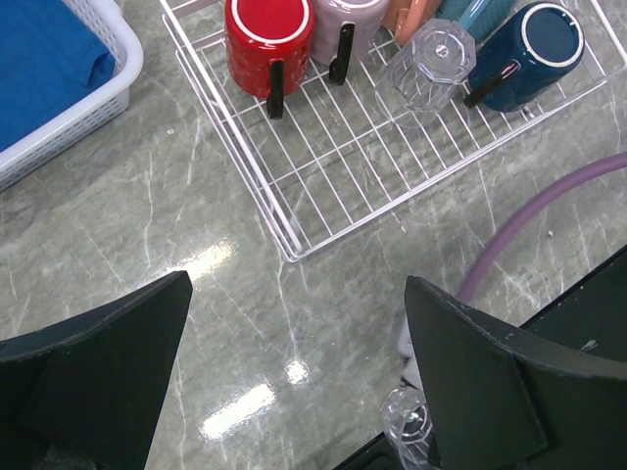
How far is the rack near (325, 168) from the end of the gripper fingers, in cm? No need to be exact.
34 centimetres
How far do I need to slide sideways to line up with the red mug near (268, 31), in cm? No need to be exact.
4 centimetres left
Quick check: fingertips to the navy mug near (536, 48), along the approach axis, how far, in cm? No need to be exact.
31 centimetres
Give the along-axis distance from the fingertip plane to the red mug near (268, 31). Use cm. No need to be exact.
28 centimetres
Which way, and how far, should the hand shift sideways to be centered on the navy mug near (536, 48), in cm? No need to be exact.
23 centimetres right
